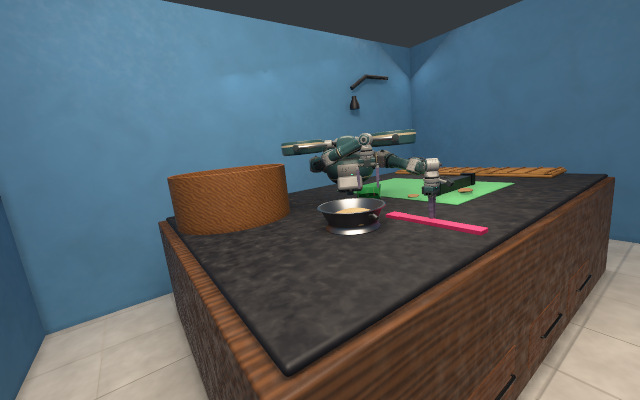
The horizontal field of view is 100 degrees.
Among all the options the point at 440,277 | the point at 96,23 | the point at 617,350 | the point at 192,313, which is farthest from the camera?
the point at 96,23

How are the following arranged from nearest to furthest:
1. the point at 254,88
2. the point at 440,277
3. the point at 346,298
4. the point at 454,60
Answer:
the point at 346,298, the point at 440,277, the point at 254,88, the point at 454,60

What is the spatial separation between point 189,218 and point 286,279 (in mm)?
838

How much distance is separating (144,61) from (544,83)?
12.232 feet

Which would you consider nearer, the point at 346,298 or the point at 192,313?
the point at 346,298

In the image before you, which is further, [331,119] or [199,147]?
[331,119]

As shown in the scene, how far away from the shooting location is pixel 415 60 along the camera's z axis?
3.869 meters

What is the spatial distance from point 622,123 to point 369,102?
2.408 m

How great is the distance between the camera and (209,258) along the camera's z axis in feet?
3.494

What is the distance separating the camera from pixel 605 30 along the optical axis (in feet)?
7.802

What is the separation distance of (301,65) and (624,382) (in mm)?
3234

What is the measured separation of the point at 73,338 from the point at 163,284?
63.6 centimetres

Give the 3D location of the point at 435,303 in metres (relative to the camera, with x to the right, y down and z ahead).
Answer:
(0.297, 0.266, 0.700)

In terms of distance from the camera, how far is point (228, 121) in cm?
255.6

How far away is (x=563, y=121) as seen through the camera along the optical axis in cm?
271.3

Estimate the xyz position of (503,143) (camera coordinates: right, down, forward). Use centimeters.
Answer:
(214.1, -65.9, 317.5)

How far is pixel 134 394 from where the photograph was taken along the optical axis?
4.522 ft

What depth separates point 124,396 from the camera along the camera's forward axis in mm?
1372

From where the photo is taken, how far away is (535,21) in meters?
2.743

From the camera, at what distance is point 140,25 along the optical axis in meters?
2.105

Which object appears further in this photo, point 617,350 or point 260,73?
point 260,73

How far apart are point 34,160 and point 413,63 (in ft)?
13.855

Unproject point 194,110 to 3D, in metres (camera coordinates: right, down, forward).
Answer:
(-1.098, -0.783, 2.380)
